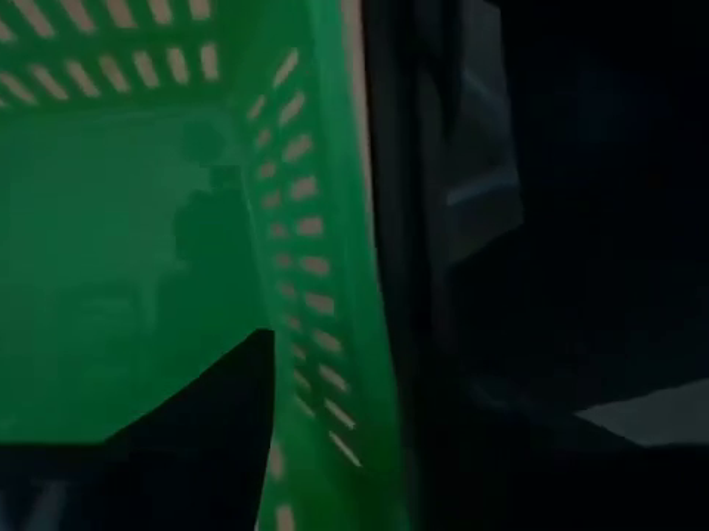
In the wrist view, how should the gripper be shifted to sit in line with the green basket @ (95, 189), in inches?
2.6 inches to the left, then 1.2 inches up
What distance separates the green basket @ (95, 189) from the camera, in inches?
~5.2 inches
